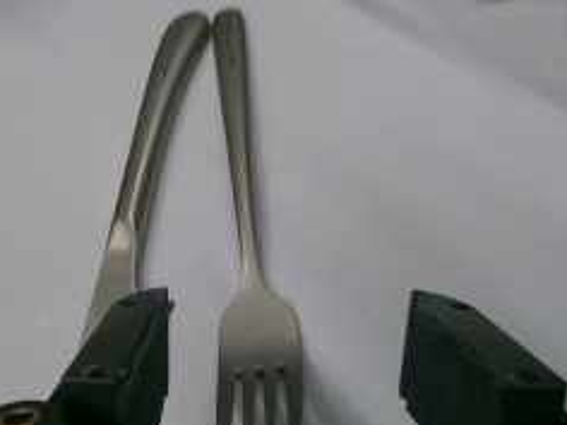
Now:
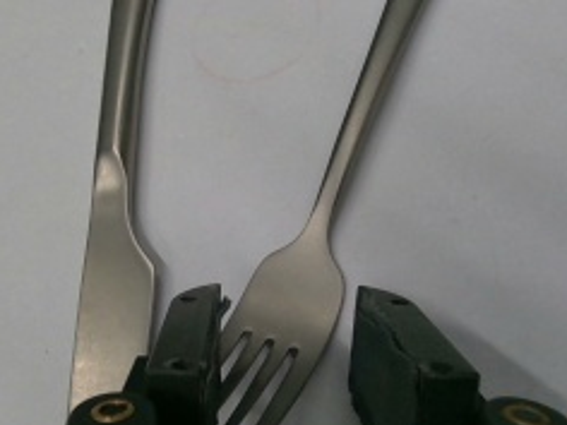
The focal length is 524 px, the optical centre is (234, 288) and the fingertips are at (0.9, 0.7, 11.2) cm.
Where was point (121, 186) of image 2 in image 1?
[131, 247]
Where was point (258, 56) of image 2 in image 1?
[259, 154]
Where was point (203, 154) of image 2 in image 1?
[204, 229]
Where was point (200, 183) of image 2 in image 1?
[199, 253]
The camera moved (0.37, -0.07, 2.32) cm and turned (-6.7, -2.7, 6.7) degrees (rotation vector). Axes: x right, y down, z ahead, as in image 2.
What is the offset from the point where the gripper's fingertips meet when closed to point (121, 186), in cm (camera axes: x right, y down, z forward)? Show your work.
Match in image 1: (131, 247)
Lens distortion: small
Without the rotation = (131, 247) rotated by (6.7, 2.7, -6.7) degrees = (147, 196)
Disparity in x = 147 - 121 = 26 px
Pixels from centre = 147 - 234 = -87 px
Depth = (focal length * move right - pixels from centre * move ahead) / disparity = (524 * 0.37 - (-87) * 2.32) / 26 = (193.88 - (-201.84)) / 26 = 395.72 / 26 = 15.2 cm
Right of the camera = (x - centre x) * depth / focal length = (121 - 234) * 15.2 / 524 = -3.3 cm
Down from the camera = (y - centre y) * depth / focal length = (186 - 288) * 15.2 / 524 = -3.0 cm
From the fingertips = (right, down, depth) - fingertips = (-3.3, -3.0, 15.2) - (0.9, 0.7, 11.2) = (-4.2, -3.7, 4.0) cm
Would closing now pinch that exact spot? no
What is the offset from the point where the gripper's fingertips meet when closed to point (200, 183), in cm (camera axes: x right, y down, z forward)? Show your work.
Match in image 1: (199, 253)
Lens distortion: small
Without the rotation = (199, 253) rotated by (6.7, 2.7, -6.7) degrees = (216, 194)
Disparity in x = 216 - 200 = 16 px
Pixels from centre = 216 - 234 = -18 px
Depth = (focal length * move right - pixels from centre * move ahead) / disparity = (524 * 0.37 - (-18) * 2.32) / 16 = (193.88 - (-41.76)) / 16 = 235.64 / 16 = 14.7 cm
Right of the camera = (x - centre x) * depth / focal length = (200 - 234) * 14.7 / 524 = -1.0 cm
Down from the camera = (y - centre y) * depth / focal length = (183 - 288) * 14.7 / 524 = -2.9 cm
From the fingertips = (right, down, depth) - fingertips = (-1.0, -2.9, 14.7) - (0.9, 0.7, 11.2) = (-1.9, -3.6, 3.5) cm
Would closing now pinch that exact spot? no
